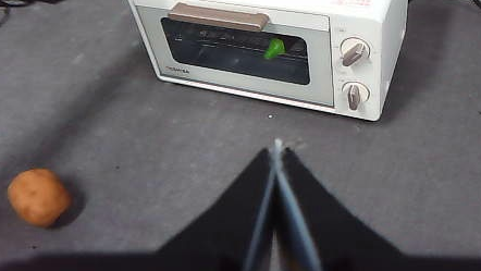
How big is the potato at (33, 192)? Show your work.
Actual span ~ 7.8 cm
Edge pixels: (17, 175), (58, 217)
Span in pixels = sqrt((58 - 17)**2 + (217 - 175)**2) = 59 px
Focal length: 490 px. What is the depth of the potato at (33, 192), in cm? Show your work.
Distance = focal length * actual span / span in pixels = 490 * 7.8 / 59 = 64.8 cm
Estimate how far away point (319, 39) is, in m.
0.615
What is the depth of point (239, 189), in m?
0.102
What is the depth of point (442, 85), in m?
0.757
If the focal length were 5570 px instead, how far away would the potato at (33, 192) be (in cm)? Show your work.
Distance = focal length * actual span / span in pixels = 5570 * 7.8 / 59 = 736.4 cm
